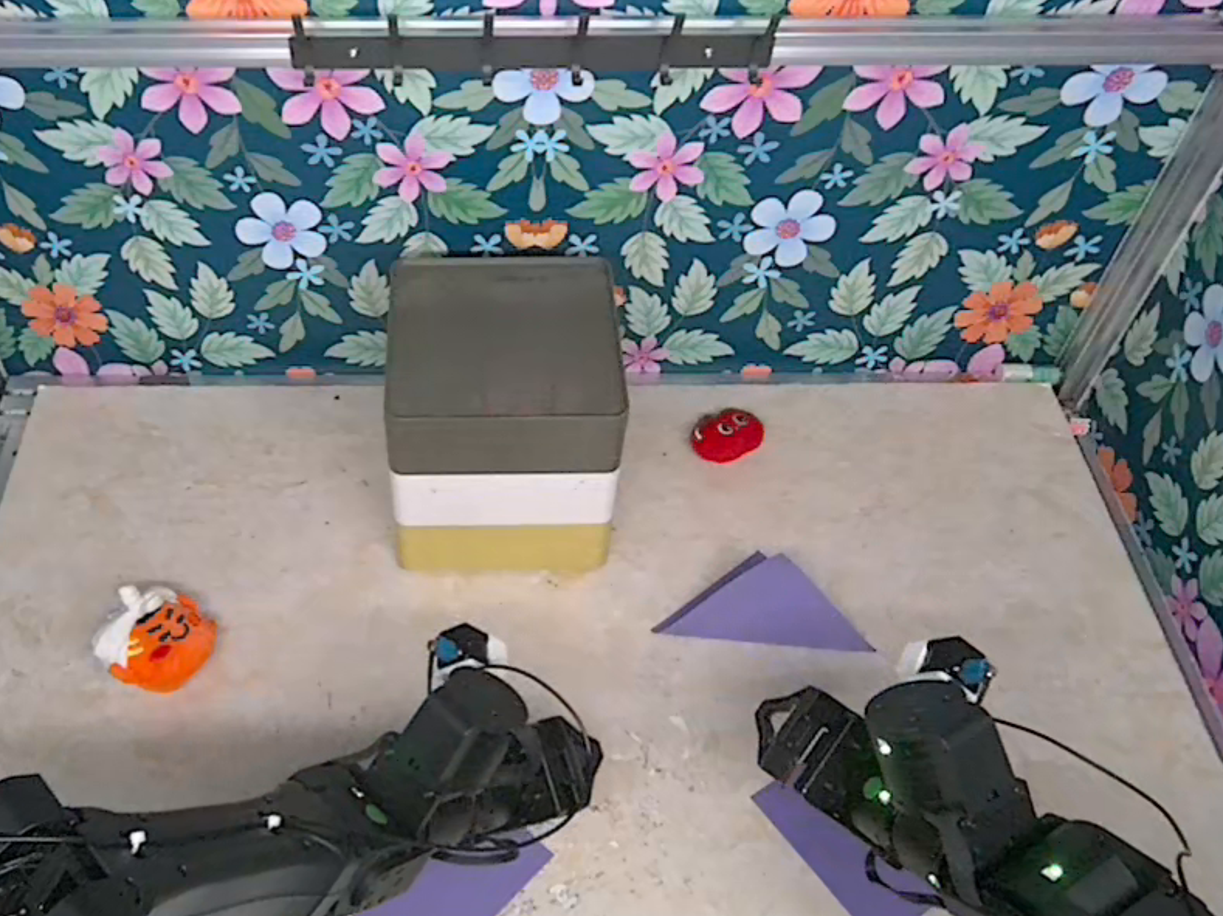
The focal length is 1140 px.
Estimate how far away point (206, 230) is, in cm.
111.6
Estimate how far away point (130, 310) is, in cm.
119.1
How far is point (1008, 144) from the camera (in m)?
1.049
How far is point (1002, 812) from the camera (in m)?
0.626
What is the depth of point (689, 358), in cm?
124.5
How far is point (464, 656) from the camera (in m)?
0.816
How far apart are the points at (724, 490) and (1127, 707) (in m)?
0.399
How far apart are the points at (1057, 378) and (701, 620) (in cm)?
53.9
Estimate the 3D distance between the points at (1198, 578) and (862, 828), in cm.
56.7
